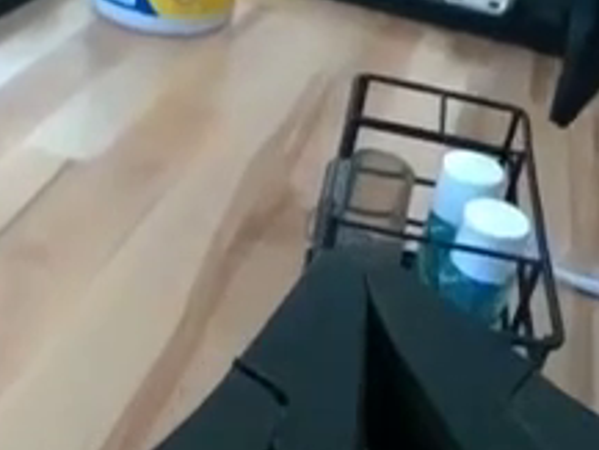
Between the spot at column 462, row 277 and the spot at column 106, row 219, which is further from where the shot was taken? Tell me briefly.
Answer:
Looks like the spot at column 106, row 219.
The spot at column 227, row 269 — depth? (in cm) Answer in a sentence.
Answer:
That's 42.9 cm.
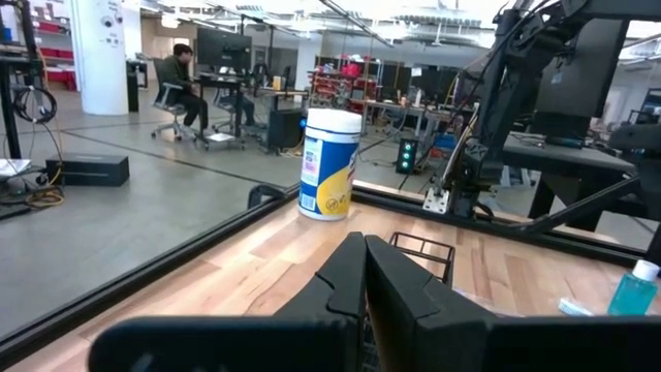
Between the spot at column 266, row 38 and the spot at column 538, row 165, which is further from where the shot was taken? Tell me briefly.
Answer:
Looks like the spot at column 266, row 38.
The spot at column 251, row 134 — depth? (in cm) Answer in a sentence.
Answer:
That's 471.1 cm.
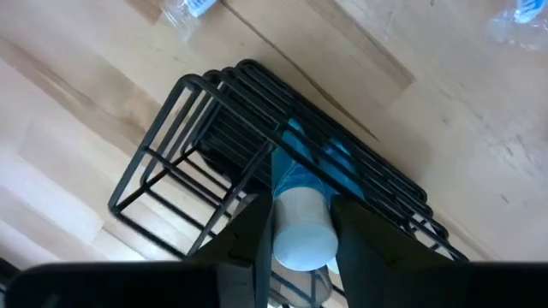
Between the spot at column 381, row 32 and the spot at column 259, row 175, which is further from where the shot was taken? Tell me briefly.
Answer:
Looks like the spot at column 259, row 175.
The spot at column 487, row 97 — depth? (in cm) Answer in a sentence.
Answer:
That's 16.2 cm.
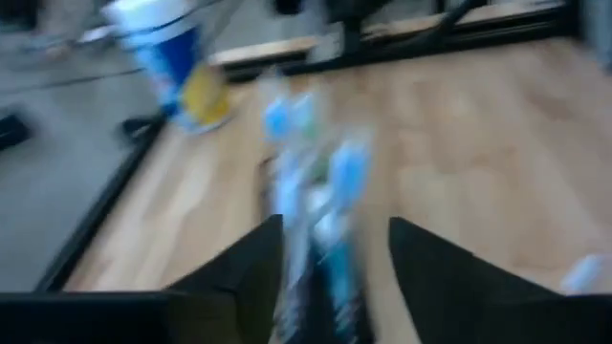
Between the spot at column 368, row 37 and the spot at column 560, row 225, which is further from where the shot was taken? Tell me briefly.
Answer:
Looks like the spot at column 368, row 37.
The spot at column 216, row 107 — depth? (in cm) Answer in a sentence.
Answer:
That's 54.3 cm.
